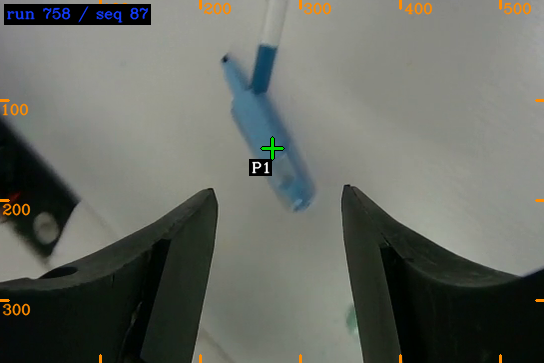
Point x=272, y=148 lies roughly 12 cm from the fingertips.
